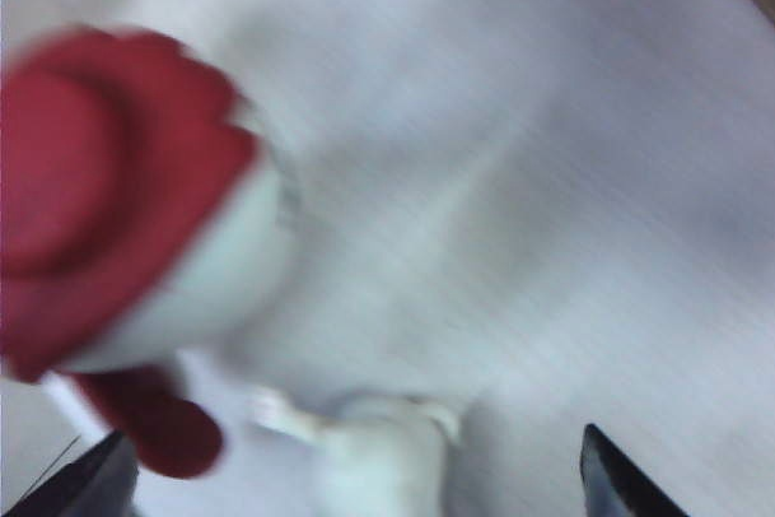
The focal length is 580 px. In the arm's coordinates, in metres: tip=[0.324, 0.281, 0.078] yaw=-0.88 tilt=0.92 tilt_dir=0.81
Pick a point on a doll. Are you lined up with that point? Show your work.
Doll: at (381, 453)
Where the gripper would land if lowered straight down: (408, 433)
Gap right in the image ~ -0.007 m
Gap up in the image ~ -0.005 m
Image right, in the arm's axes = (cos(yaw), sin(yaw)) = (cos(-0.88), sin(-0.88)) = (0.637, -0.771)
Image up, in the arm's axes = (-sin(yaw), cos(yaw)) = (0.771, 0.637)
Move = gap right * image right + gap up * image up = -0.007 * (0.637, -0.771) + (-0.005) * (0.771, 0.637) = (-0.008, 0.002) m
New position = tip + move = (0.324, 0.281) + (-0.008, 0.002) = (0.316, 0.283) m
Length of the move = sqrt((-0.008)**2 + 0.002**2) = 0.008 m
Lined up (within 0.02 m)? 0.008 < 0.02, so yes
